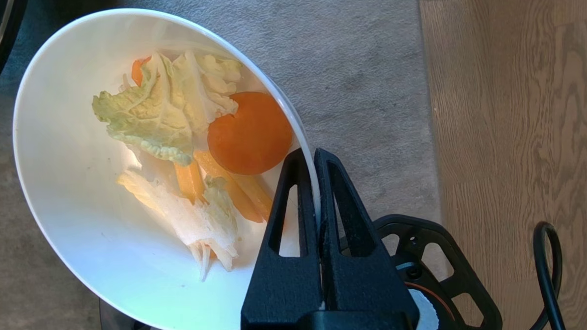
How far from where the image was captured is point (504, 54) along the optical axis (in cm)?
70.2

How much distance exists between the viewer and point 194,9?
2.230 feet

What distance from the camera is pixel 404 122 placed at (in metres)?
0.74

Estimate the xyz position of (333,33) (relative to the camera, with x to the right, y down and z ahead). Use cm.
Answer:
(8.8, -28.7, 69.1)

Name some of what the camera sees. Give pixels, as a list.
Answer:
- dish (69, 227)

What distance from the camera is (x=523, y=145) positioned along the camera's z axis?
752 mm

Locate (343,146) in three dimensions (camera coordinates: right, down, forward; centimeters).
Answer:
(11.7, -4.4, 75.1)

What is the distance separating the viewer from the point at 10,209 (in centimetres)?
80.7

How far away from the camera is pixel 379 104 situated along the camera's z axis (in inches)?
28.62

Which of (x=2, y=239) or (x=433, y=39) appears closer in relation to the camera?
(x=433, y=39)

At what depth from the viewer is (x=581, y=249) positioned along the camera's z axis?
815 millimetres

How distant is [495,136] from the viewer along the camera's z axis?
747mm

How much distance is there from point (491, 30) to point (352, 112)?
345 millimetres

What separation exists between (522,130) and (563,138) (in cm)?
9.9

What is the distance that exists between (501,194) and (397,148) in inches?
11.55

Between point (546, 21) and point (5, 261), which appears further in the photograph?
point (5, 261)

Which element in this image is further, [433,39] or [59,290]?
[59,290]

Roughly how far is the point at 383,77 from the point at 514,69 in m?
0.29
